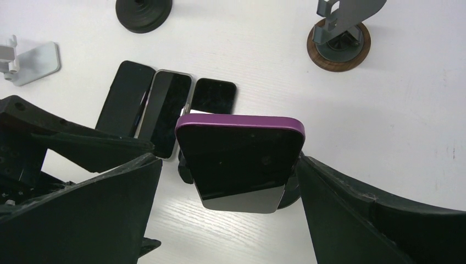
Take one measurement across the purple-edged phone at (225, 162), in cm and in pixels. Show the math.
Actual span ≈ 6.2 cm
Endpoints: (186, 161), (293, 166)
Span in the image = √((293 − 186)² + (166 − 161)²) = 107 px
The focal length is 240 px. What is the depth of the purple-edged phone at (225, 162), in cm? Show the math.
Depth = focal length × actual span / span in the image = 240 × 6.2 / 107 = 13.9 cm
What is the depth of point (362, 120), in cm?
34.9
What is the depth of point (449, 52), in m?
0.340
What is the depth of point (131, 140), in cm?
22.7
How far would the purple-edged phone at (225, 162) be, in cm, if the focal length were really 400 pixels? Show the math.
Depth = focal length × actual span / span in the image = 400 × 6.2 / 107 = 23.2 cm
